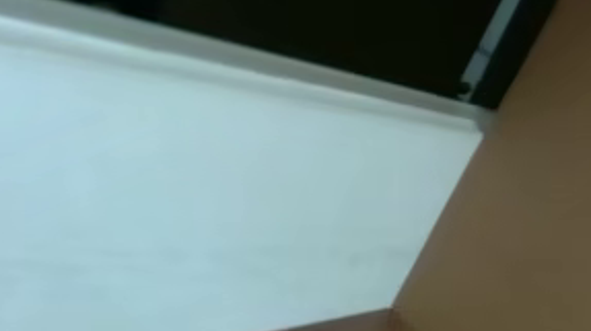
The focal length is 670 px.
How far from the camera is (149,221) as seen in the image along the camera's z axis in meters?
0.710

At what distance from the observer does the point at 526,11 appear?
1.006 metres

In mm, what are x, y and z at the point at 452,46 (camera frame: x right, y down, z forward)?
(244, -187, 1032)

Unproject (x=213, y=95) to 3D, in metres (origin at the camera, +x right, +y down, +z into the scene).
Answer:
(-0.075, -0.066, 0.678)

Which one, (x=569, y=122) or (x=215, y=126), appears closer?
(x=215, y=126)

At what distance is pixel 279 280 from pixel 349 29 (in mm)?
351

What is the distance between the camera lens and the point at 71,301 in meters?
0.701

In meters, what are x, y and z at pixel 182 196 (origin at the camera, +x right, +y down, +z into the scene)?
(-0.112, 0.033, 0.721)

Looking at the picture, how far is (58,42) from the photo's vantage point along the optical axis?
55.9 cm

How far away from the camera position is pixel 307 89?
2.466ft

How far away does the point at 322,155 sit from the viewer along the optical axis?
82.5cm

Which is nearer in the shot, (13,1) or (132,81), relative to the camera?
(13,1)

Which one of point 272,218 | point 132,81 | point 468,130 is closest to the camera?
point 132,81

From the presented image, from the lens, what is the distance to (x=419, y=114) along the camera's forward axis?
912 mm

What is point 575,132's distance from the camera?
3.098 feet

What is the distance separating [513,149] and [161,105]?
1.934 ft

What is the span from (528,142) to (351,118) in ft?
1.117

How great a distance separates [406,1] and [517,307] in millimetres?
496

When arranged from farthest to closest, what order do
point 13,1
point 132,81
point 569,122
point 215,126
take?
1. point 569,122
2. point 215,126
3. point 132,81
4. point 13,1

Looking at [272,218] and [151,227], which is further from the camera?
[272,218]

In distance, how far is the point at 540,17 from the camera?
99.4 centimetres

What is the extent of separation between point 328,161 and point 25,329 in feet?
1.216

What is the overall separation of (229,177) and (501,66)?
20.27 inches
